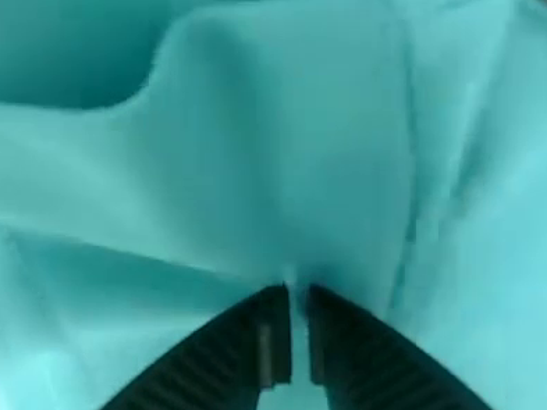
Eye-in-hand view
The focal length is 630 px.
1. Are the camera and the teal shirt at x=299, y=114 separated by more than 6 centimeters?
Yes
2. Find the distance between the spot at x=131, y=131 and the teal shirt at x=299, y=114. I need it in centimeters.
Roughly 3.3 centimeters
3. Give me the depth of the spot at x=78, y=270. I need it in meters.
Roughly 0.144 meters
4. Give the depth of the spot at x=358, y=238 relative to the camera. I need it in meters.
Roughly 0.133 meters
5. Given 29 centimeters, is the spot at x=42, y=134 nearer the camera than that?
Yes
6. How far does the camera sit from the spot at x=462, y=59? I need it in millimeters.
Roughly 115 millimeters
